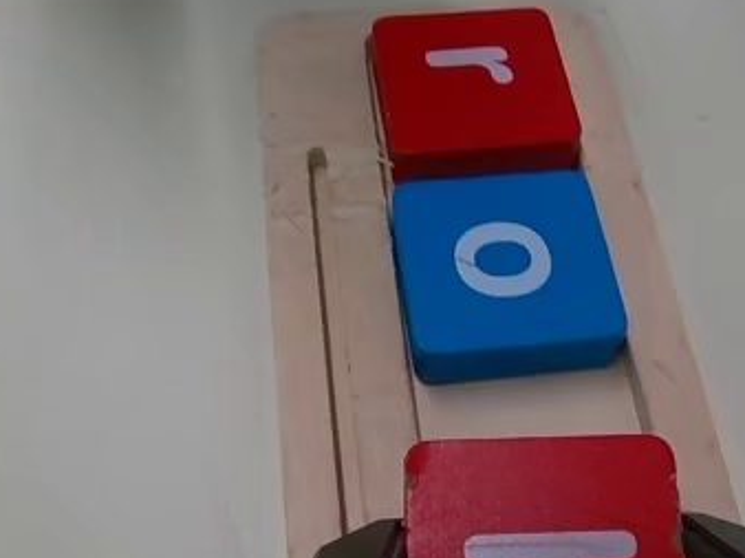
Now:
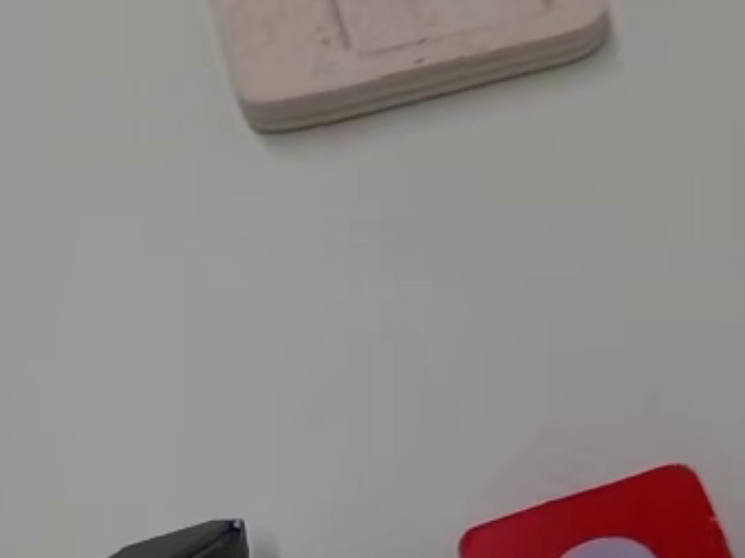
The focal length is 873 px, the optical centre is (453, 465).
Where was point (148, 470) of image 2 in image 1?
out of view
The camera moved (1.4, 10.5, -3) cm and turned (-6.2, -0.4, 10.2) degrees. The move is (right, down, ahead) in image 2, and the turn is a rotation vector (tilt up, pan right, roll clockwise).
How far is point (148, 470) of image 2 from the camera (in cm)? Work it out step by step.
Match in image 1: out of view, so can't triangulate
Depth by eye: about 12.4 cm
